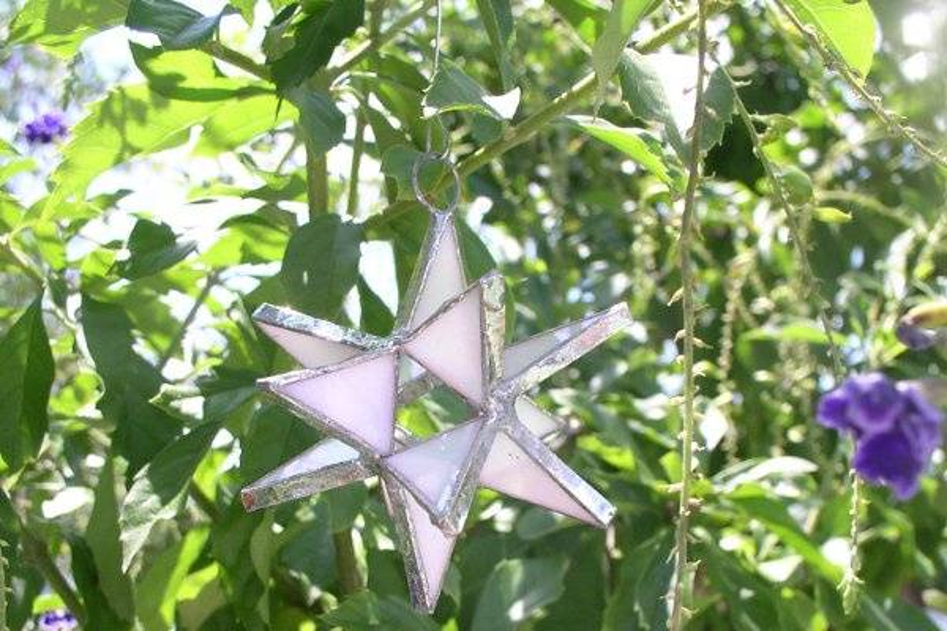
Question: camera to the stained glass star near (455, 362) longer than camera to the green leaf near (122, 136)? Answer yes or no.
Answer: No.

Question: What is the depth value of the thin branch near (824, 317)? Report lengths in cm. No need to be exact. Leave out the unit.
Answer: 81

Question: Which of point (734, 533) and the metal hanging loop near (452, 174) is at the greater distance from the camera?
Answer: point (734, 533)

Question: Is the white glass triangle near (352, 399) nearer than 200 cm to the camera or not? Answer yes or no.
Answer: Yes.

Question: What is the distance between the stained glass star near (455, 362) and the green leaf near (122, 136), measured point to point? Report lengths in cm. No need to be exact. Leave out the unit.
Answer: 21

